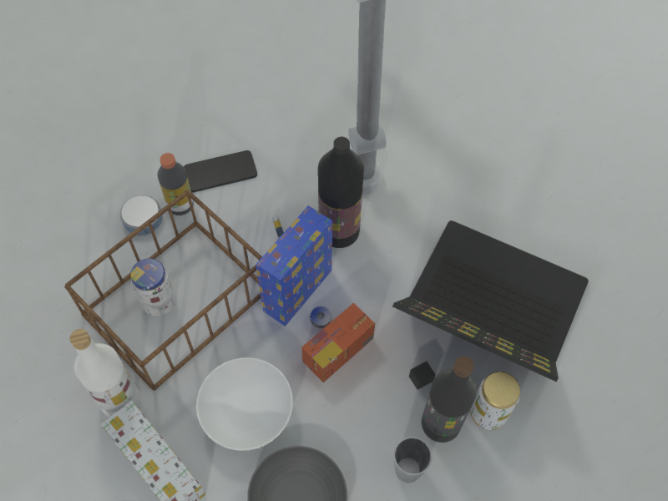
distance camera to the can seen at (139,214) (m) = 1.75
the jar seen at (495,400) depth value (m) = 1.46
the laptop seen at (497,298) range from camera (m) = 1.69
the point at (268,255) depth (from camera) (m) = 1.52
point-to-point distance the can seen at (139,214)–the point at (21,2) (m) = 0.75
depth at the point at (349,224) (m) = 1.68
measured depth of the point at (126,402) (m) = 1.53
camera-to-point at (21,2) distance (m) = 2.10
